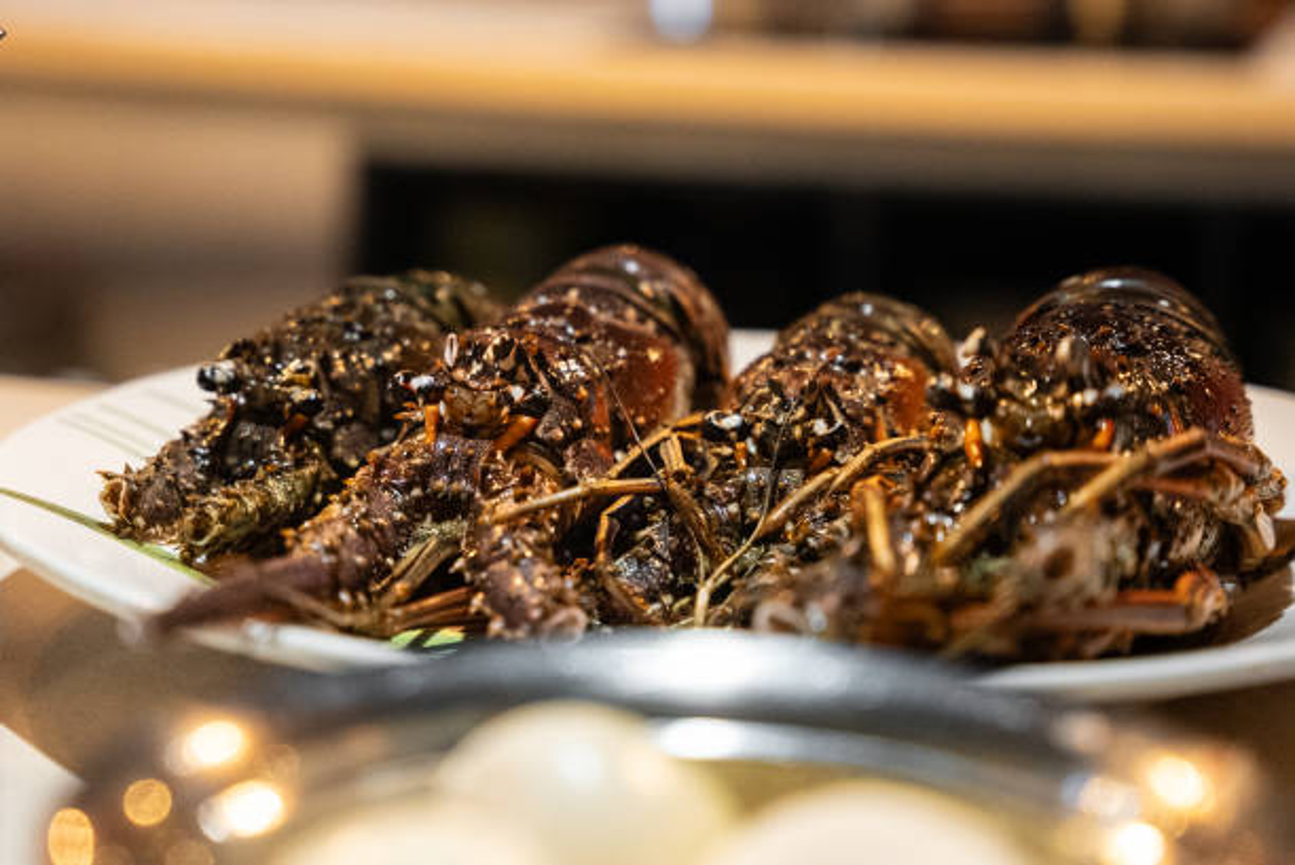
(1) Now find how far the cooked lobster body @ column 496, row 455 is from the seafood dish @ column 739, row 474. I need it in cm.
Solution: Approx. 6.5 cm.
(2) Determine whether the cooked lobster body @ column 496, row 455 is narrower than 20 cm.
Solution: Yes.
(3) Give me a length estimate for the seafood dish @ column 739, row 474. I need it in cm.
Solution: Approx. 29.1 cm.
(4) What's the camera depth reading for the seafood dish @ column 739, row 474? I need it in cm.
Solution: Approx. 53.3 cm.
